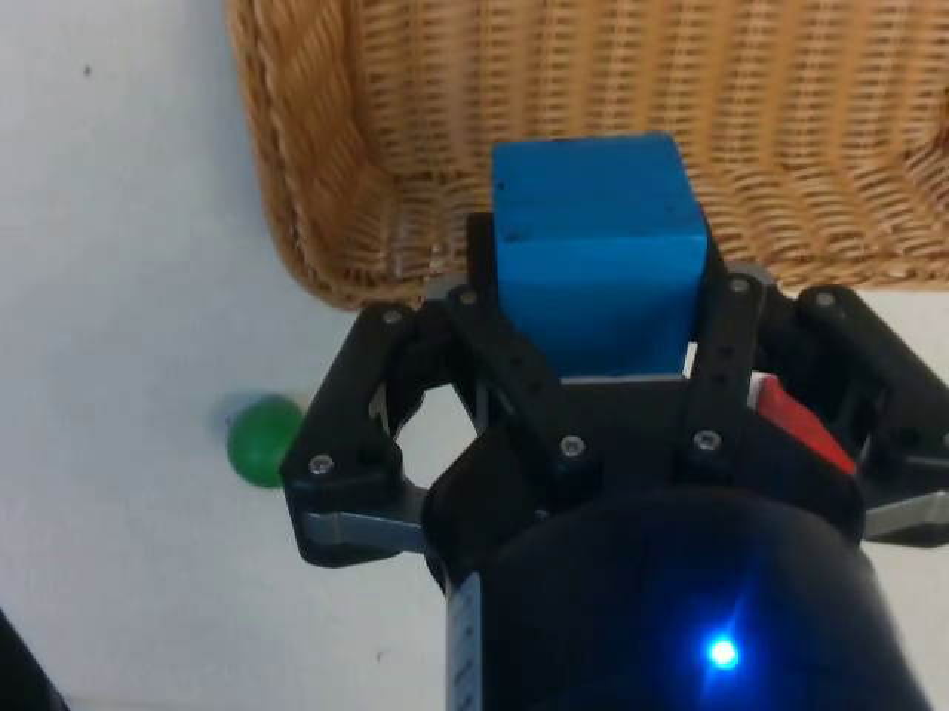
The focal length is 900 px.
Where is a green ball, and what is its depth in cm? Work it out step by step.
Pixel: (261, 433)
Opposite edges: (246, 480), (275, 398)
Apparent span = sqrt((275 - 246)^2 + (480 - 398)^2) = 87 px
True span: about 4.2 cm
Distance from the camera = focal length * true span / apparent span = 900 * 4.2 / 87 = 43.4 cm
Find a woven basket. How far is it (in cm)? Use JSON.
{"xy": [802, 107], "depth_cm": 36.0}
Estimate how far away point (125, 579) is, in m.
0.546
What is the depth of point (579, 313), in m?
0.191
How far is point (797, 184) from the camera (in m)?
0.376
